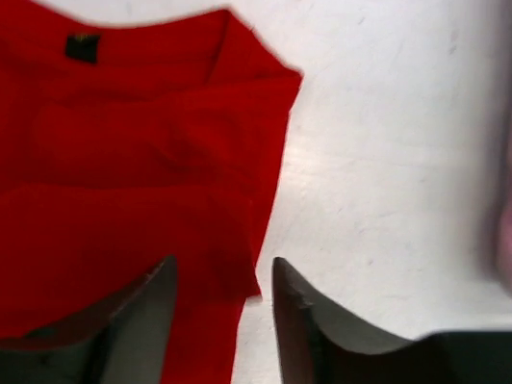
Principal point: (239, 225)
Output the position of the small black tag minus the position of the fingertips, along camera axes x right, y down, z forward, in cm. (-8.0, -11.5, 5.5)
